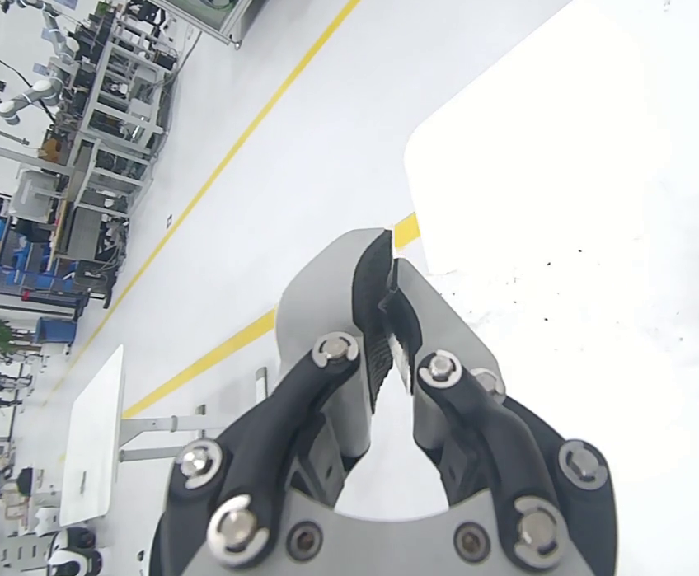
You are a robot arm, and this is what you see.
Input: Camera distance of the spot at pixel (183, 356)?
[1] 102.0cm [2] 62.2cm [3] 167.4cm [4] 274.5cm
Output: 4
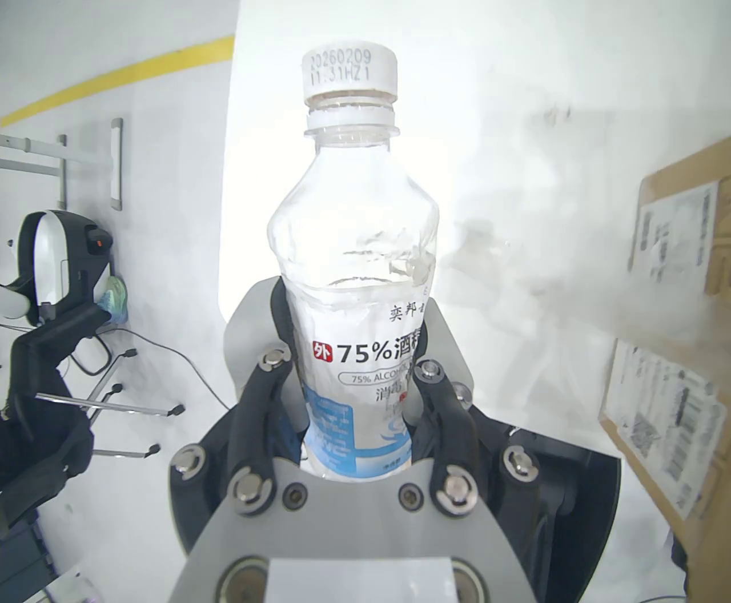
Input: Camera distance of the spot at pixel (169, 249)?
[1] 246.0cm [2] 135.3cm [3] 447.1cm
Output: 2
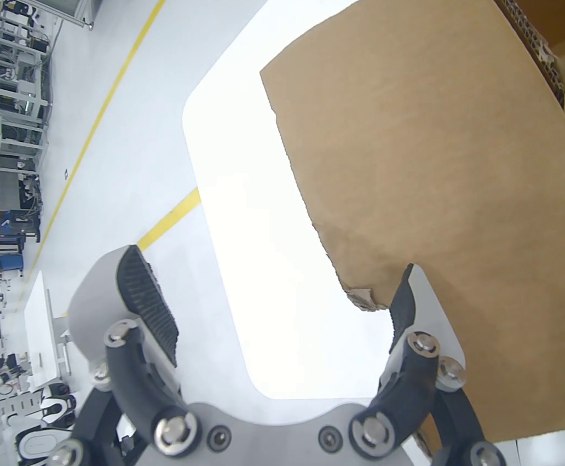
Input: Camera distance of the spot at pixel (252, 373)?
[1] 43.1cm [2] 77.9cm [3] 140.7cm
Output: 1
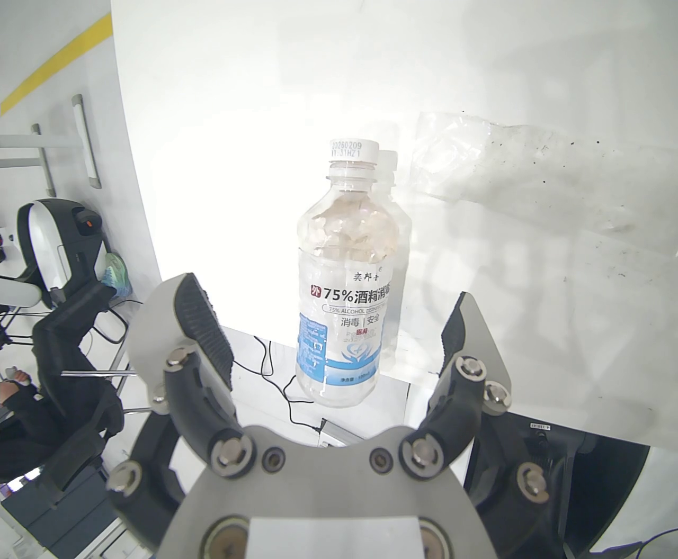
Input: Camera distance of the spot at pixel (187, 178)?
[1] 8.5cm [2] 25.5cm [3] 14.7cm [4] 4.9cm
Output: 2
